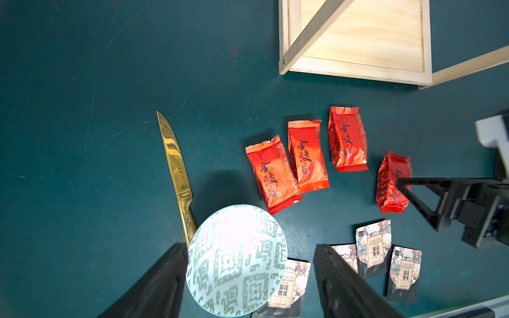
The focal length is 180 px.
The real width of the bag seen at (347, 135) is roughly 57 millimetres.
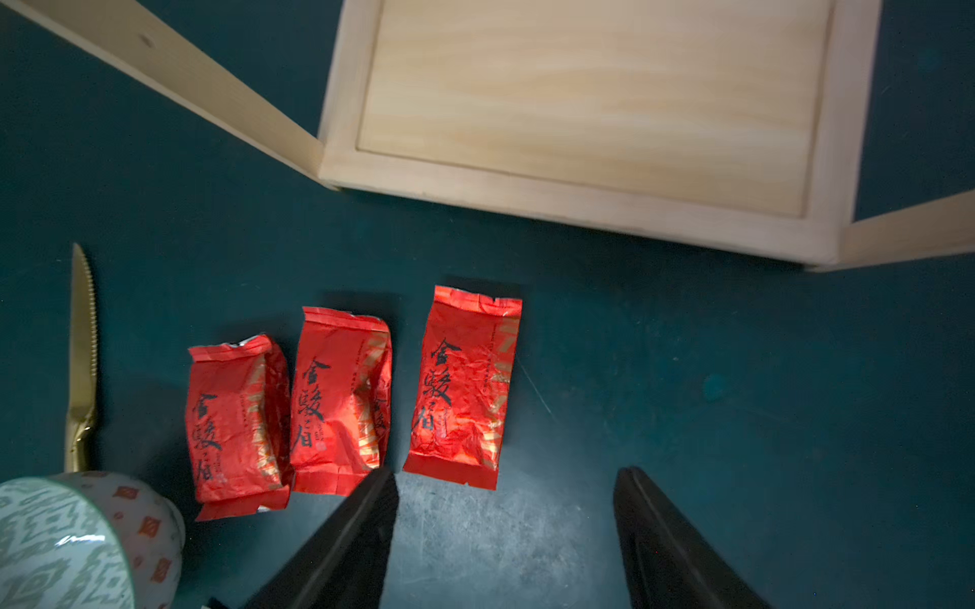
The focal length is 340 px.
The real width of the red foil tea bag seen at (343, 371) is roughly 56 millimetres.
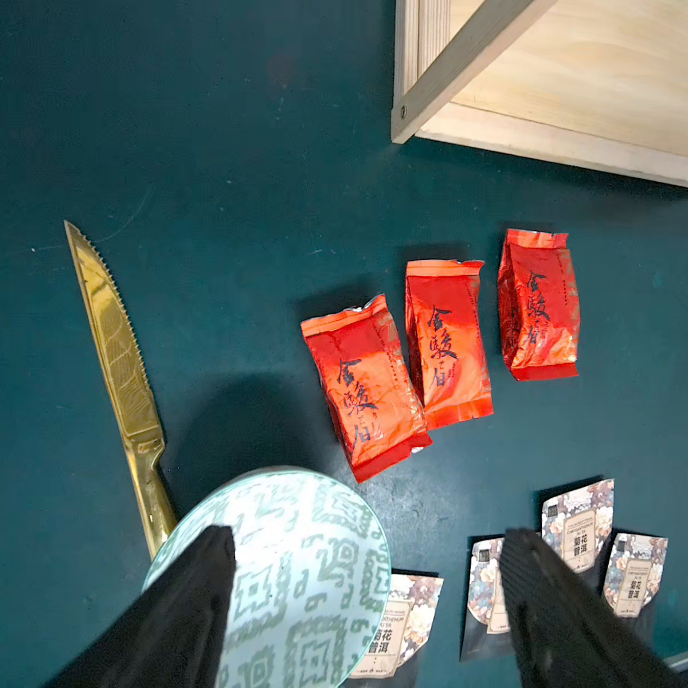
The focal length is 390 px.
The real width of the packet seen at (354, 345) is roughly 50 millimetres.
